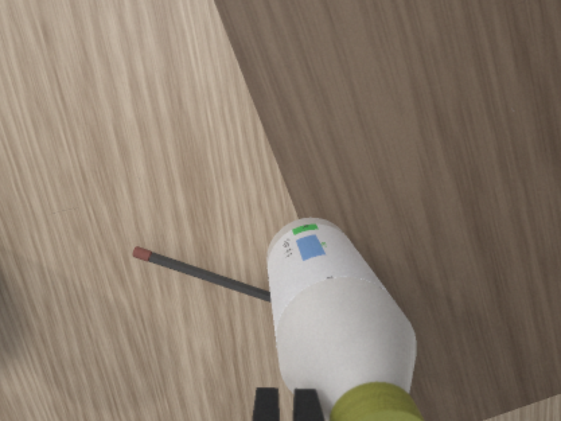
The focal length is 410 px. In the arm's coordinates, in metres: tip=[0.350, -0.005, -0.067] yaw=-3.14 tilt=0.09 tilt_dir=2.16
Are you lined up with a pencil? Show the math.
Pencil: at (201, 273)
Spot straight below the gripper: (279, 361)
Gap right in the picture ≈ -0.044 m
Gap up in the picture ≈ -0.008 m (measured in the arm's xy plane; from this camera angle, the point appears above the landing spot)
Picture right, in the arm's axes = (cos(yaw), sin(yaw)) = (cos(-3.14), sin(-3.14)) = (-1.000, -0.002)
Picture up, in the arm's axes = (-sin(yaw), cos(yaw)) = (0.002, -1.000)
Move = gap right · picture right + gap up · picture up = -0.044 · (-1.000, -0.002) + (-0.008) · (0.002, -1.000) = (0.044, 0.008) m
New position = tip + move = (0.350, -0.005) + (0.044, 0.008) = (0.394, 0.003) m
Distance to move = √(0.044² + 0.008²) = 0.045 m
Lined up (within 0.02 m)? 0.045 ≥ 0.02, so no
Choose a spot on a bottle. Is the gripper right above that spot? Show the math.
Bottle: at (347, 350)
Spot straight below the gripper: (279, 361)
Gap right in the picture ≈ 0.022 m
Gap up in the picture ≈ 0.019 m
Picture right, in the arm's axes = (cos(yaw), sin(yaw)) = (cos(-3.14), sin(-3.14)) = (-1.000, -0.002)
Picture up, in the arm's axes = (-sin(yaw), cos(yaw)) = (0.002, -1.000)
Move = gap right · picture right + gap up · picture up = 0.022 · (-1.000, -0.002) + 0.019 · (0.002, -1.000) = (-0.022, -0.019) m
New position = tip + move = (0.350, -0.005) + (-0.022, -0.019) = (0.328, -0.024) m
Distance to move = √((-0.022)² + (-0.019)²) = 0.029 m
Lined up (within 0.02 m)? 0.029 ≥ 0.02, so no
